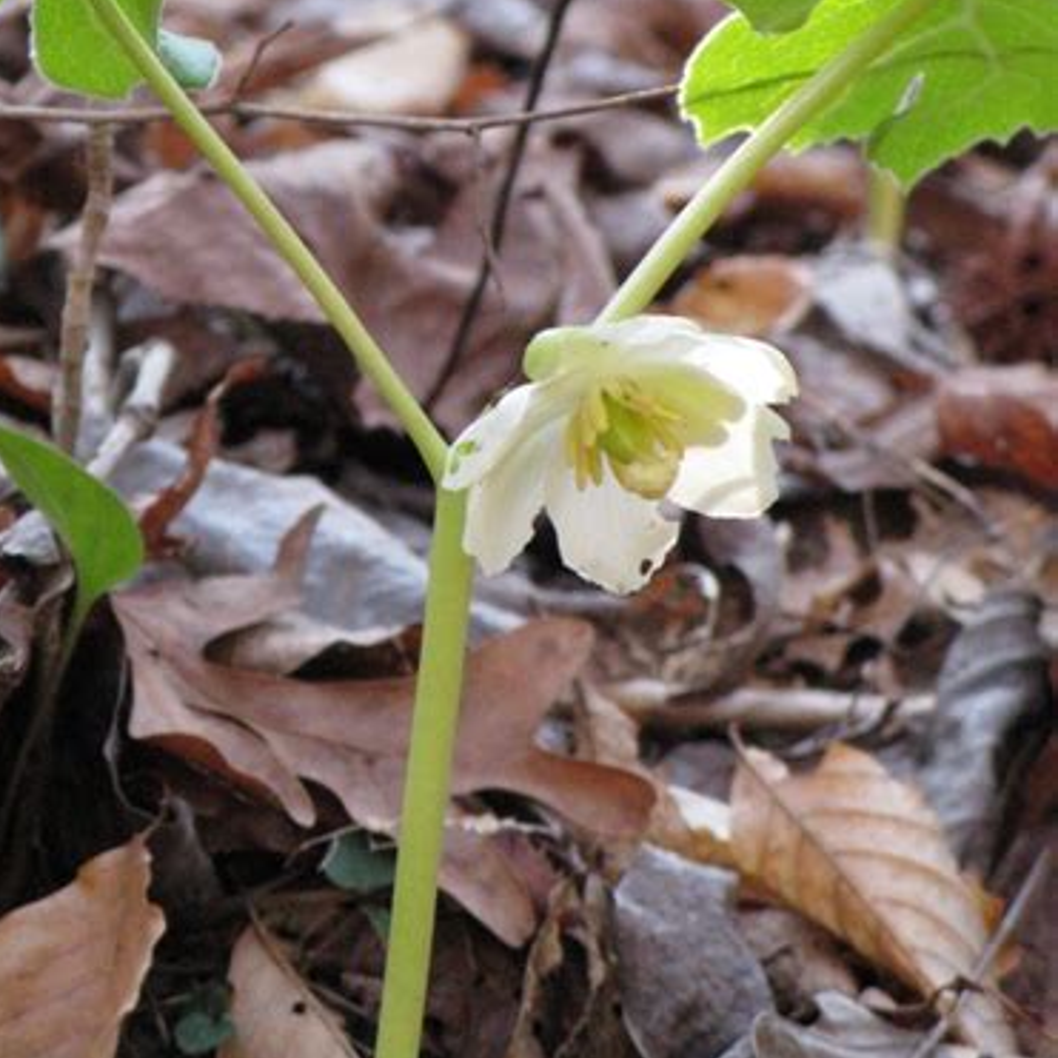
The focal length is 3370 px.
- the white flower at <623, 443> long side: 5 centimetres
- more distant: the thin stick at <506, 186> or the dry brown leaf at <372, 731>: The thin stick
